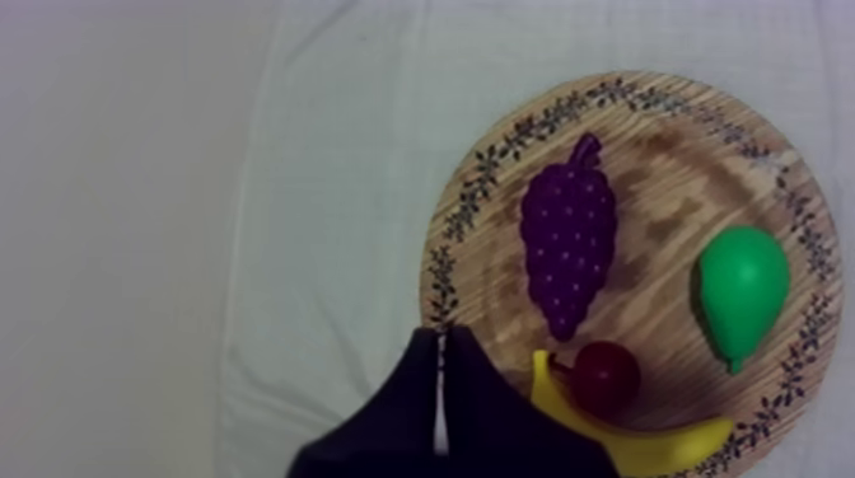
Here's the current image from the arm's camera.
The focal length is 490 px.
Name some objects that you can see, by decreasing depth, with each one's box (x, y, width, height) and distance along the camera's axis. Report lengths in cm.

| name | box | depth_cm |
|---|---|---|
| round wooden plate | [421, 72, 421, 405] | 32.1 |
| purple toy grapes | [520, 133, 97, 208] | 30.7 |
| red toy cherry | [553, 341, 88, 77] | 29.6 |
| yellow toy banana | [531, 351, 202, 126] | 27.4 |
| green toy pear | [700, 226, 90, 148] | 24.8 |

